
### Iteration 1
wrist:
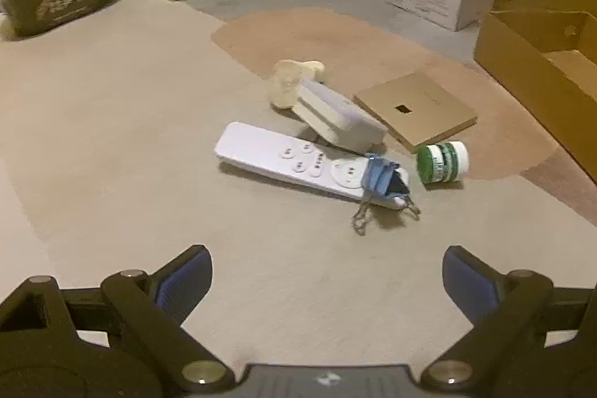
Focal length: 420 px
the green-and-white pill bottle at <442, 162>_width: 42mm
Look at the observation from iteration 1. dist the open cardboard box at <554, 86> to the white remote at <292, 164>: 265mm

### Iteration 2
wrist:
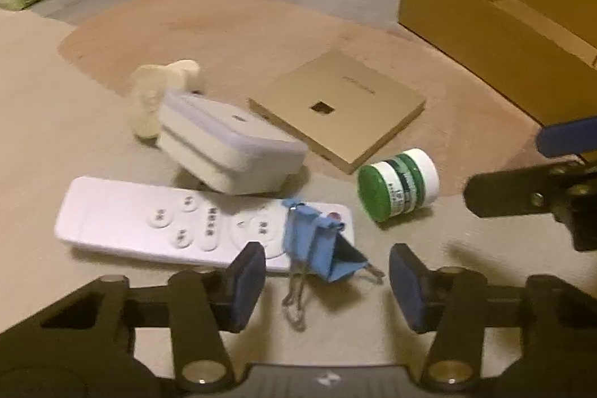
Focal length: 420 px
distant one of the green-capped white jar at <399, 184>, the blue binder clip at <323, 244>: The green-capped white jar
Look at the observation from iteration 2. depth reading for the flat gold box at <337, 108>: 268mm
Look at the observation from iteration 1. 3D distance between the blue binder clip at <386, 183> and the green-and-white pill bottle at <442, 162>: 59mm
